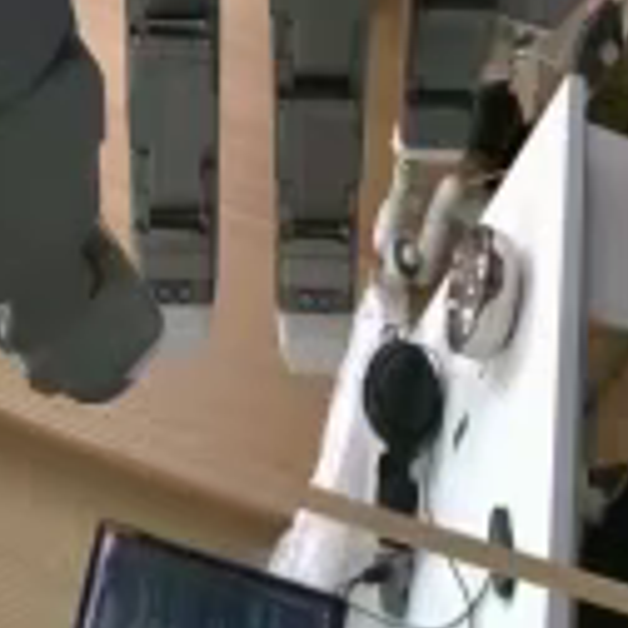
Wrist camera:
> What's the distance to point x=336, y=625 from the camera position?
0.848 metres.
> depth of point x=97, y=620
0.852 metres.
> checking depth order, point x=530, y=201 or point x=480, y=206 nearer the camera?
Point x=530, y=201.
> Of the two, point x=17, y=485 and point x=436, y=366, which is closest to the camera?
Point x=436, y=366.
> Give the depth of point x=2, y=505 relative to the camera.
2.473 metres.
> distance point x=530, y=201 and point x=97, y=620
0.645 metres.
